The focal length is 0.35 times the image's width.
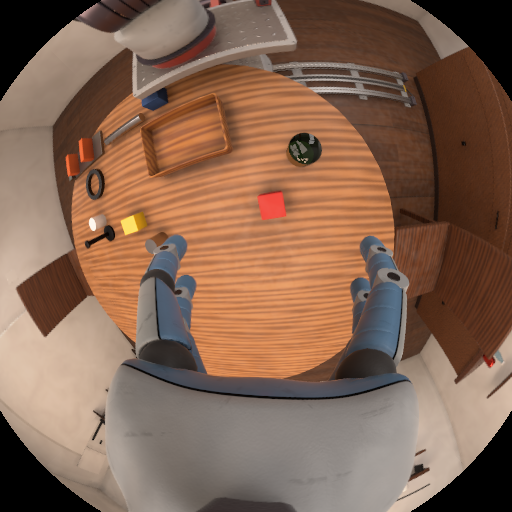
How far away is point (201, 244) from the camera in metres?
0.451

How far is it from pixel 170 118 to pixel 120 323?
35.71 inches

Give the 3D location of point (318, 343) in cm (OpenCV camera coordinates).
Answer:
(22.3, 31.3, 56.6)

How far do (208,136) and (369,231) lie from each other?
445 millimetres

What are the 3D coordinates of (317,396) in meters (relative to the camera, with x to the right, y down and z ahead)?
(0.012, 0.027, 0.026)

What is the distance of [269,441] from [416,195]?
5.221ft

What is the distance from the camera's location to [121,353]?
1.912 m

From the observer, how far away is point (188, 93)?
0.287 meters

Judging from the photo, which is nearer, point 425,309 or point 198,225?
point 198,225

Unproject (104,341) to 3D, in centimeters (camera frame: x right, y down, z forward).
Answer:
(-212.4, 119.9, 168.6)

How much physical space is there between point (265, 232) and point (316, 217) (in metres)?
0.124

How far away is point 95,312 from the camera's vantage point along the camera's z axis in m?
1.677

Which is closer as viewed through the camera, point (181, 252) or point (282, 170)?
point (181, 252)

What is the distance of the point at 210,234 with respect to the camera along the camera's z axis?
0.437m

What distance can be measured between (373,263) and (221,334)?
0.605 meters

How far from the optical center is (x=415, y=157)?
0.807m

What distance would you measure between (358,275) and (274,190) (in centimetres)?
31.8

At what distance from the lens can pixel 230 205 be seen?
40.1cm

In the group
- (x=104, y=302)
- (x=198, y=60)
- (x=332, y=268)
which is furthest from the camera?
(x=104, y=302)

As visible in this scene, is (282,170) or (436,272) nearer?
(282,170)

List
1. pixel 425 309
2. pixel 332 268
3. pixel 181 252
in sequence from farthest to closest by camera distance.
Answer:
pixel 425 309, pixel 332 268, pixel 181 252

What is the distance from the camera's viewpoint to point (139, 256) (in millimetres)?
492

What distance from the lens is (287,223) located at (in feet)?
1.329
